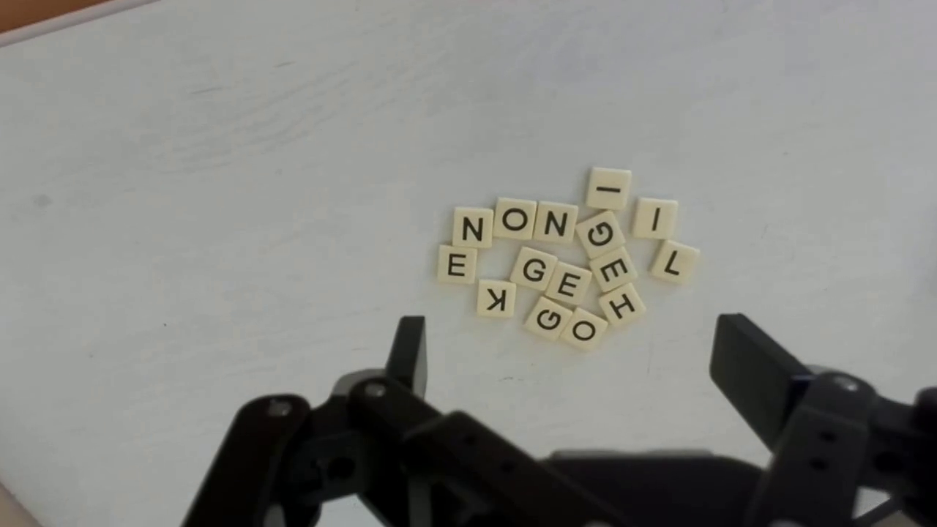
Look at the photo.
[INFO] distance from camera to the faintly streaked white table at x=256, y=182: 0.253 m
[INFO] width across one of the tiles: 0.019 m
